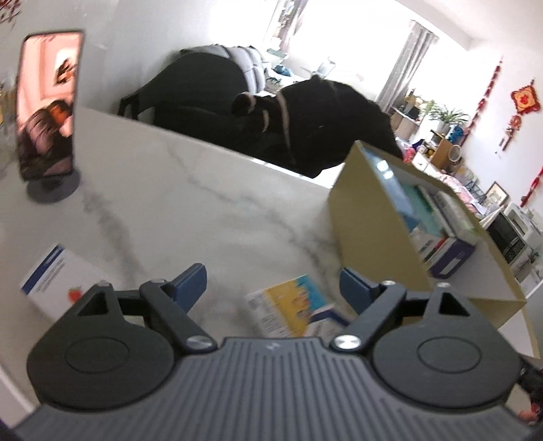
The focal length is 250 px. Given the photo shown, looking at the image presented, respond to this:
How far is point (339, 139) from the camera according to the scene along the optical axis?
0.886m

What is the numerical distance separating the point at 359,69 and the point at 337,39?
0.673 meters

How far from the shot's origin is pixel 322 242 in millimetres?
333

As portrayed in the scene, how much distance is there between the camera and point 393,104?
3.976 m

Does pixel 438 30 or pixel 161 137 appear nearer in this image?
pixel 161 137

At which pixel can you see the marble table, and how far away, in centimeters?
[190,190], 32.2 centimeters

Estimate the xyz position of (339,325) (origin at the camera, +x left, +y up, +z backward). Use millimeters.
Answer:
(-51, -88, -179)

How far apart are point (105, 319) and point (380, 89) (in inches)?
190.28

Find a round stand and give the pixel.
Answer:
(54, 189)

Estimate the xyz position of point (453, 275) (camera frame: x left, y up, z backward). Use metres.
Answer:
(-0.304, -0.107, -0.342)

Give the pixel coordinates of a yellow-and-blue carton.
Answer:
[288, 310]

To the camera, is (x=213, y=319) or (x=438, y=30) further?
(x=438, y=30)

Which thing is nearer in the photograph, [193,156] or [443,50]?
[193,156]

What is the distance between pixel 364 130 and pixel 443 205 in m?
0.615

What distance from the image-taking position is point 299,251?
30.6 centimetres

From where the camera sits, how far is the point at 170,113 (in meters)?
0.989

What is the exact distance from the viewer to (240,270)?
0.254 metres

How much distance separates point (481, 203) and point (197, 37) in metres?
2.850

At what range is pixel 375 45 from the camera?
3.486 meters

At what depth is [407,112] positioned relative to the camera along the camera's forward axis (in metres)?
3.859
